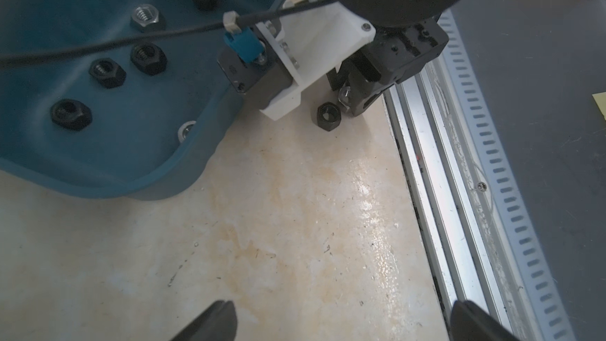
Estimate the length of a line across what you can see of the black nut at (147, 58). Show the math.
Real size ≈ 2.5 cm
Endpoints: (138, 68), (159, 48)
Size in pixels = sqrt((159 - 138)^2 + (68 - 48)^2) = 29 px
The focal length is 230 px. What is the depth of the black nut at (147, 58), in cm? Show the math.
Distance from the camera = focal length * real size / size in pixels = 230 * 2.5 / 29 = 19.8 cm
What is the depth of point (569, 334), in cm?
23.4
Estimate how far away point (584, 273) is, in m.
0.258
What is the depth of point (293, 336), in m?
0.188
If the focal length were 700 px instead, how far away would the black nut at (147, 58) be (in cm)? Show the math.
Distance from the camera = focal length * real size / size in pixels = 700 * 2.5 / 29 = 60.3 cm
